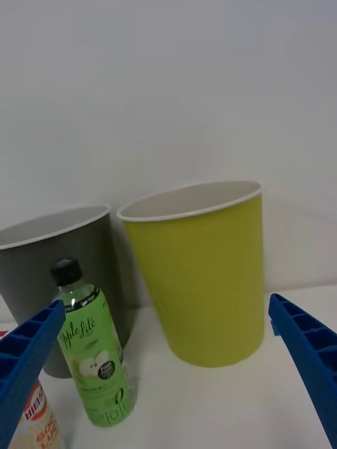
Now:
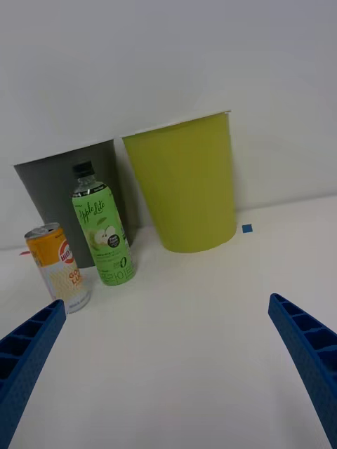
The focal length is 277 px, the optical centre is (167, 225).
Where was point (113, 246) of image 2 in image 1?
[105, 378]
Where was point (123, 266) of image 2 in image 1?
[118, 401]
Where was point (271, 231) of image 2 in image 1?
hidden
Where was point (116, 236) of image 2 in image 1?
[111, 362]
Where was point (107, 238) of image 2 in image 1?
[97, 368]
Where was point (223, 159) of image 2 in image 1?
[255, 251]
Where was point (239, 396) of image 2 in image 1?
out of view
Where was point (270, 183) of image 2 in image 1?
[300, 262]
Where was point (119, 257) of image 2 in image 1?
[114, 390]
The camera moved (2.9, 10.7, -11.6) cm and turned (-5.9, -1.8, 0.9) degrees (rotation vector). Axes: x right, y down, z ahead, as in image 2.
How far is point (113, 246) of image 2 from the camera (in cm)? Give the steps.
In image 1: (105, 378)
Lens distortion: small
Without the rotation = (105, 378) rotated by (5.9, 1.8, -0.9) degrees = (119, 343)
Shift in y = 343 - 246 = 97 px
Pixels from centre = 343 - 225 = 118 px
Depth = (focal length * move down - pixels from centre * move ahead) / shift = (277 * 10.7 - 118 * (-11.6)) / 97 = (2963.9 - (-1368.8)) / 97 = 4332.7 / 97 = 44.7 cm
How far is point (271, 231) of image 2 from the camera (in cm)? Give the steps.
In image 1: hidden, so can't triangulate
Depth by eye: about 51.8 cm
